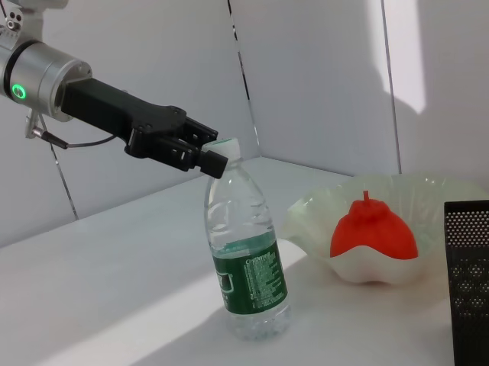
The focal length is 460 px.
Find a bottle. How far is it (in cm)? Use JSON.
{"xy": [240, 230], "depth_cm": 38.0}
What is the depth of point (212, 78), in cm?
94.5
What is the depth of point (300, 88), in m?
0.820
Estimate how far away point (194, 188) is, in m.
0.902
